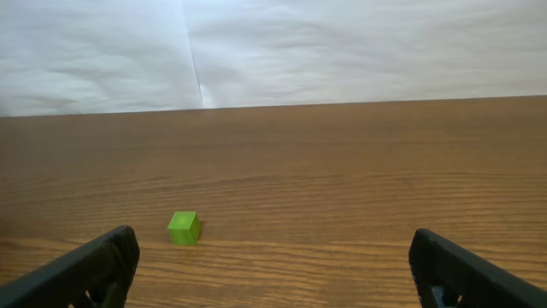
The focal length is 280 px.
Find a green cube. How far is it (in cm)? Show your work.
Pixel: (184, 227)
Endpoints: (167, 228), (201, 228)
Size in pixels = 201 - 167 = 34 px
Physical size ≈ 3.7 cm
Distance from the camera = focal length · physical size / size in pixels = 280 · 3.7 / 34 = 30.5 cm
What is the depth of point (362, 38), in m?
0.546
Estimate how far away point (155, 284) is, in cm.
27.7
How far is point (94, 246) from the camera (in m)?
0.083
